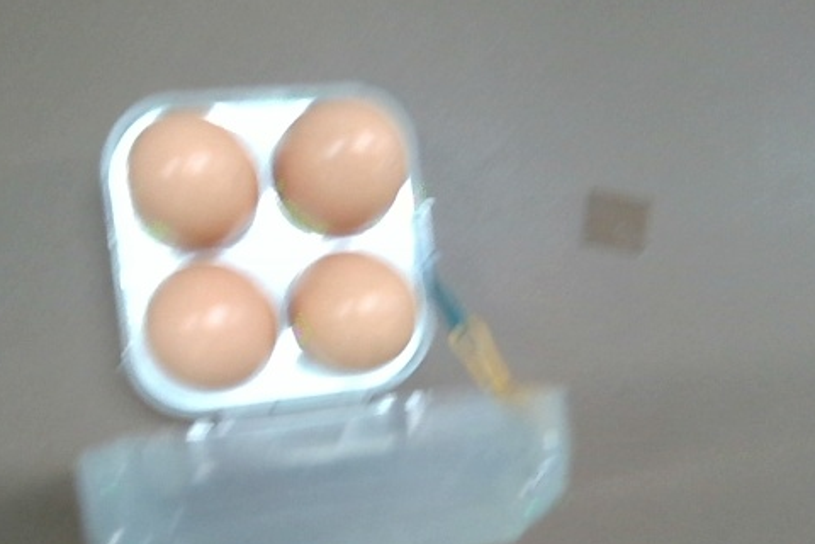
Prompt: For the light-brown egg at pixel 211,323, is its width over 2cm?
Response: yes

